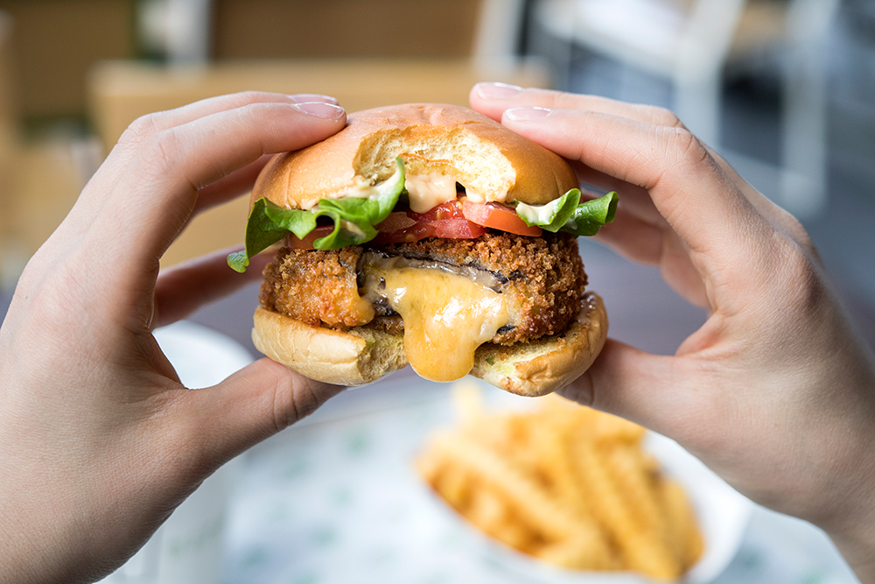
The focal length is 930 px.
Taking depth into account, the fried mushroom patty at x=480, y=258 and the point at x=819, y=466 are 4 inches apart.
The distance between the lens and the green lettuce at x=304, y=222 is 10 inches.
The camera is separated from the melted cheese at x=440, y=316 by 10 inches.
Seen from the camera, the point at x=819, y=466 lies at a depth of 10 inches.
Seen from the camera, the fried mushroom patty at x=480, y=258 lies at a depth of 11 inches.
